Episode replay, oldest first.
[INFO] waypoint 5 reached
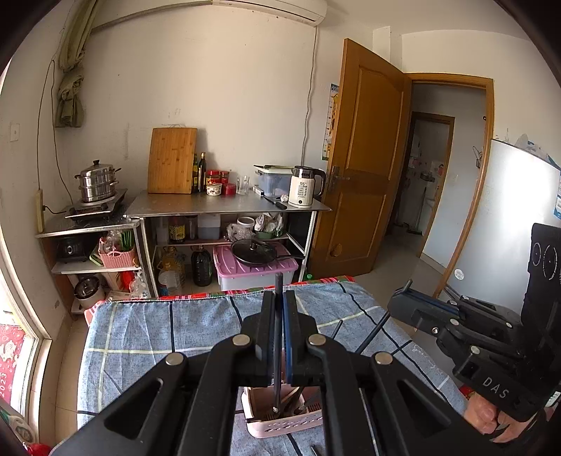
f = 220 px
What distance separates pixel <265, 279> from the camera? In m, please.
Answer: Roughly 1.355 metres from the viewpoint.
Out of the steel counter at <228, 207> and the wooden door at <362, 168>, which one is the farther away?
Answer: My answer is the wooden door.
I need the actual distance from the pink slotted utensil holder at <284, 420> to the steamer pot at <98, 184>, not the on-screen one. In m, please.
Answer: Roughly 1.282 metres in a straight line.
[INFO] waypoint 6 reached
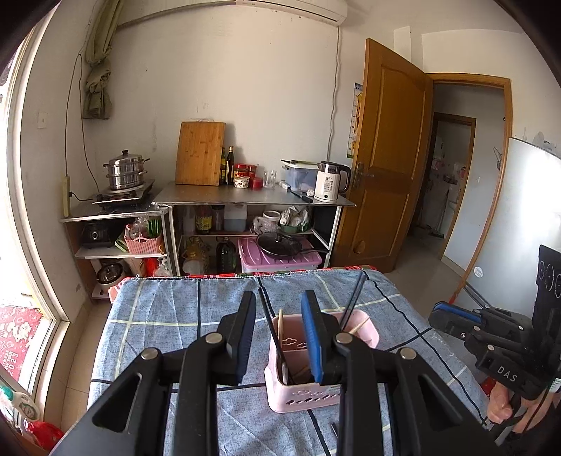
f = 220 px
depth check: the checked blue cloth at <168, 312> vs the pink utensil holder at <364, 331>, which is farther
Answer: That's the checked blue cloth.
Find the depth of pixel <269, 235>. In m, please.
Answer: Roughly 1.458 metres from the viewpoint.
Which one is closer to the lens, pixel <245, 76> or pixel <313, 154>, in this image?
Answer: Pixel <245, 76> sits closer.
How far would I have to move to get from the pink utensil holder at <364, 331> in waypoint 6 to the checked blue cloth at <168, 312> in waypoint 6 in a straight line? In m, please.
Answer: 0.395 metres or so.
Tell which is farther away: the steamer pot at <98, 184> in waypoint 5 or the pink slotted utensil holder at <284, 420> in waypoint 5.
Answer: My answer is the steamer pot.
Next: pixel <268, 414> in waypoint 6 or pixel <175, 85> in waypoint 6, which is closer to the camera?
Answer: It looks like pixel <268, 414> in waypoint 6 is nearer.
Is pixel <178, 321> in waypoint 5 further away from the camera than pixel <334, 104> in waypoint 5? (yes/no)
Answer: No
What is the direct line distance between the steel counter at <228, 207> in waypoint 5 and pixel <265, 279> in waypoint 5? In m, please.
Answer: I get 0.511 metres.
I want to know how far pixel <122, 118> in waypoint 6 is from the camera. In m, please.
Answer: It's roughly 1.026 metres from the lens.
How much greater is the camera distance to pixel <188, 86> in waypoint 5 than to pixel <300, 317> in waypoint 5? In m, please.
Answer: Roughly 0.966 metres.
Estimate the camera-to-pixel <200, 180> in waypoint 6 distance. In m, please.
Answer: About 1.346 metres from the camera.
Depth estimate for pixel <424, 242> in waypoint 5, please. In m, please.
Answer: It's about 2.498 metres away.
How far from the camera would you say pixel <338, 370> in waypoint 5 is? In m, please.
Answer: Pixel <338, 370> in waypoint 5 sits about 0.062 metres away.
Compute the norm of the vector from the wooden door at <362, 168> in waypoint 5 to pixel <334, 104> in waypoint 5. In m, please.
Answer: About 0.613 metres apart.
